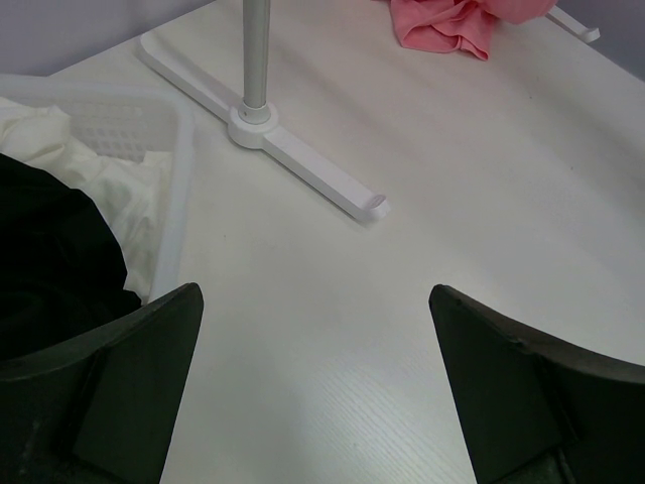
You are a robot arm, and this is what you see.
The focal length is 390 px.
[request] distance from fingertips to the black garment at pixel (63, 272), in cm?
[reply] 20.1
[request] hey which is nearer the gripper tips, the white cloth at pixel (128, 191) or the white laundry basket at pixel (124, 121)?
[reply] white cloth
